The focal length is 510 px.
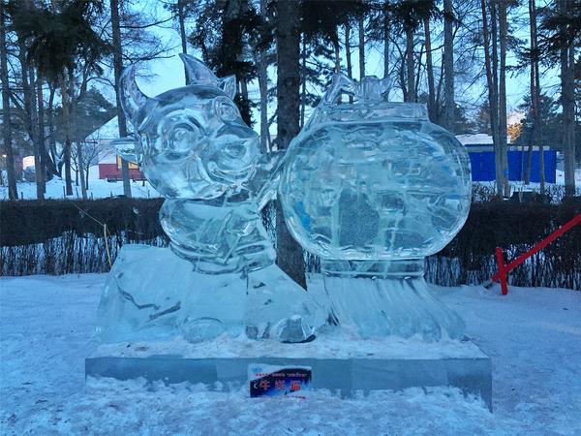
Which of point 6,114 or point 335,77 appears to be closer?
point 335,77

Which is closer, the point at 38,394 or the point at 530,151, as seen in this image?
the point at 38,394

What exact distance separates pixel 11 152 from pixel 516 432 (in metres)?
15.3

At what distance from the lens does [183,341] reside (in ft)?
10.0

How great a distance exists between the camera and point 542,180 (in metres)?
18.5

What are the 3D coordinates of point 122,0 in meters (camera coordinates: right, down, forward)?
(-3.17, -4.10, 9.69)

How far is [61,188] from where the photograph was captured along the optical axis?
31.9m

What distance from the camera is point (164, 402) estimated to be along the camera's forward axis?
2.82 metres

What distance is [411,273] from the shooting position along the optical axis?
301 cm

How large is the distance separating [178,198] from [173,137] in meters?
0.38

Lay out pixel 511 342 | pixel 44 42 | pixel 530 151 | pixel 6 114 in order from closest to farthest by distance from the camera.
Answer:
pixel 511 342 < pixel 44 42 < pixel 6 114 < pixel 530 151

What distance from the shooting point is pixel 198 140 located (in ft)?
9.64

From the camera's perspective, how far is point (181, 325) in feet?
10.1

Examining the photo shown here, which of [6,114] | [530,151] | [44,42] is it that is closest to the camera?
[44,42]

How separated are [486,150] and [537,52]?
2555cm

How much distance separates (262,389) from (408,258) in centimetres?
111

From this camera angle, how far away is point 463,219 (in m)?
2.91

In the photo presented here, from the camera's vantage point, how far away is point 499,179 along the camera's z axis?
15.8 m

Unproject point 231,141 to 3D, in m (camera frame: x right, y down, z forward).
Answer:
(-0.34, -0.44, 2.96)

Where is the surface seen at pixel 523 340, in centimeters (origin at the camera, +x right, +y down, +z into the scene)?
(187, 98, 411)

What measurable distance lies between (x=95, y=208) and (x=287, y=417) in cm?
594

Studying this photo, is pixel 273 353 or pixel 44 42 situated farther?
pixel 44 42

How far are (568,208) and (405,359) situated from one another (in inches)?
165
